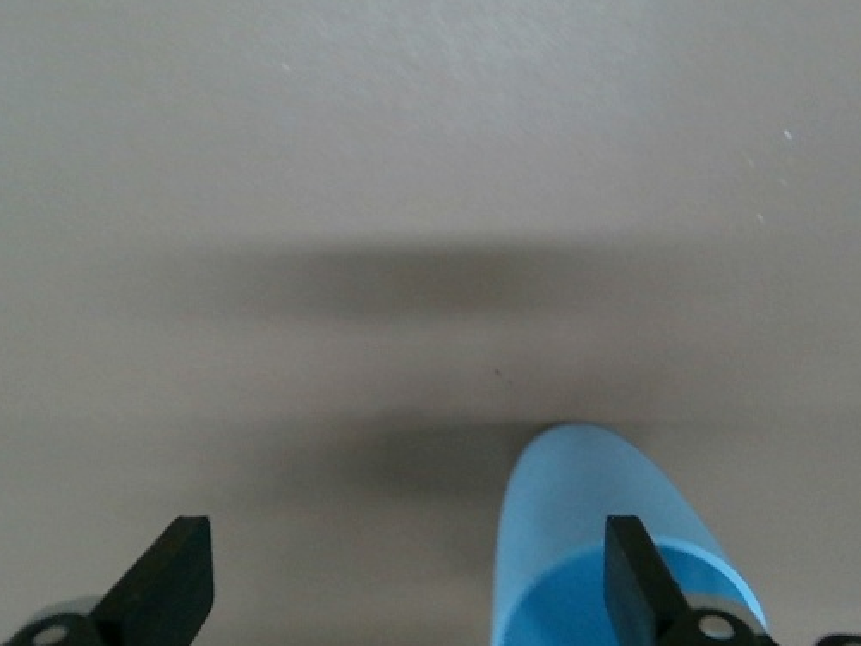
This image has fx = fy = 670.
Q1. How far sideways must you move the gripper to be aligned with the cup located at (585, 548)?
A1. For the cup located at (585, 548): 47 mm right.

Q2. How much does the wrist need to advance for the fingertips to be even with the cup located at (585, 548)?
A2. Looks like 16 mm.

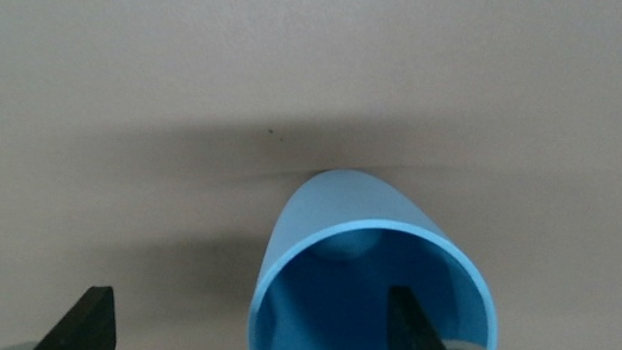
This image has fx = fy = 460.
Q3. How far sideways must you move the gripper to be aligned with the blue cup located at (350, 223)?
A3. For the blue cup located at (350, 223): 31 mm right.

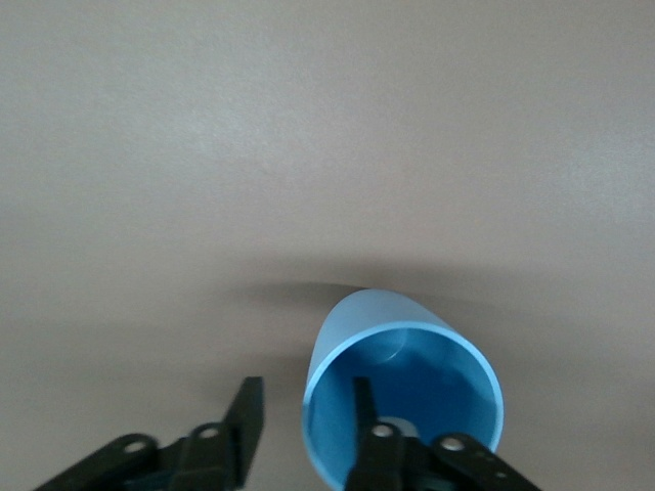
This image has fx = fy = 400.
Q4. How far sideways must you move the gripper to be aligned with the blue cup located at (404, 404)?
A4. For the blue cup located at (404, 404): 50 mm right.

